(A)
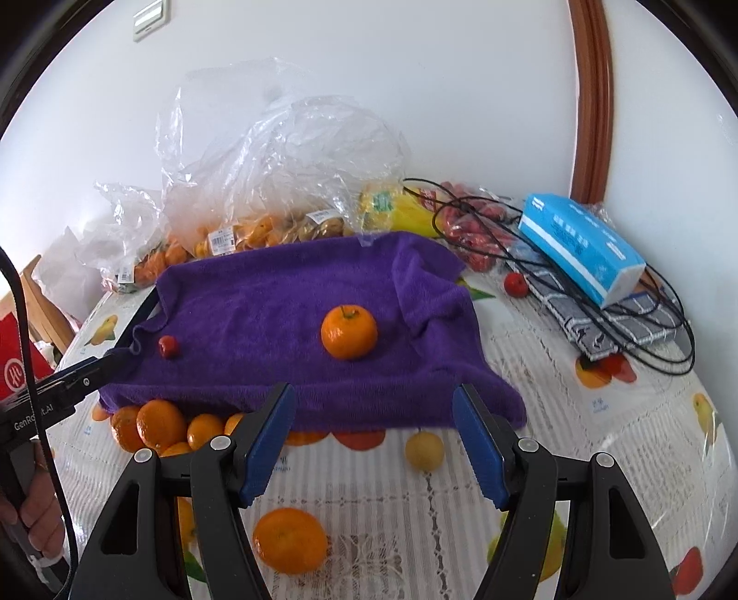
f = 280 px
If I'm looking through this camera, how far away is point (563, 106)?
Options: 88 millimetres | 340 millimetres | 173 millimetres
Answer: 340 millimetres
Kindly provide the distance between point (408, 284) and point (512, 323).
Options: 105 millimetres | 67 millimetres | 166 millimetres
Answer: 105 millimetres
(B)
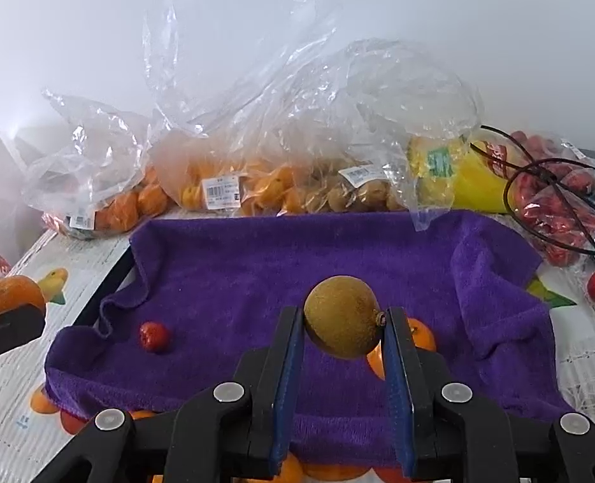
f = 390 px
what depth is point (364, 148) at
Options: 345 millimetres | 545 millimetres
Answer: 345 millimetres
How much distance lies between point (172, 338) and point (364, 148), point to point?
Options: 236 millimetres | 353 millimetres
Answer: 236 millimetres
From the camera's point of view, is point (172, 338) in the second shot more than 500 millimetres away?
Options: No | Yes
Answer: No
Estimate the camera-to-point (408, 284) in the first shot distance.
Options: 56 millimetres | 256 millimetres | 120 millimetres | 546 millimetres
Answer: 256 millimetres
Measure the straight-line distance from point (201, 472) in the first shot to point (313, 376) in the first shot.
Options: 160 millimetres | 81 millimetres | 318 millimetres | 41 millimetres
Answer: 160 millimetres
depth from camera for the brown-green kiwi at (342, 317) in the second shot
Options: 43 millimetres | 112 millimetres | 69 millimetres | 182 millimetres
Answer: 112 millimetres
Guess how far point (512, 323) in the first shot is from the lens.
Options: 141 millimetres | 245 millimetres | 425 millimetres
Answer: 245 millimetres
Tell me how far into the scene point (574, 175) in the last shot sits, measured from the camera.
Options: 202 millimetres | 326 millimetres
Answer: 326 millimetres
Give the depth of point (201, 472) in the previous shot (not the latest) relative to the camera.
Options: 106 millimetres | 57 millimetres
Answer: 57 millimetres
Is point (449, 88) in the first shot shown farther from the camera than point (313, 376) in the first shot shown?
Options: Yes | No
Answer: Yes
